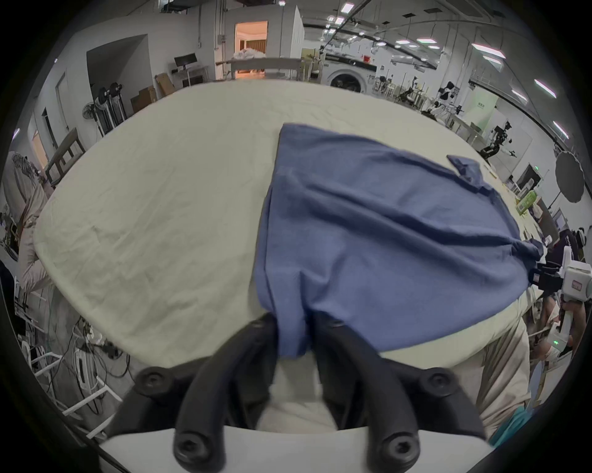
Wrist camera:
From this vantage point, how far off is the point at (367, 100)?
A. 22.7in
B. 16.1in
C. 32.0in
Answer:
A. 22.7in
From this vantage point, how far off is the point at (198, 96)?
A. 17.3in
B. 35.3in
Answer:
A. 17.3in
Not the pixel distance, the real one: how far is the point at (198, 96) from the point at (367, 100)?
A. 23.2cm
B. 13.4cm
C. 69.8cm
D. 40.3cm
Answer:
C. 69.8cm
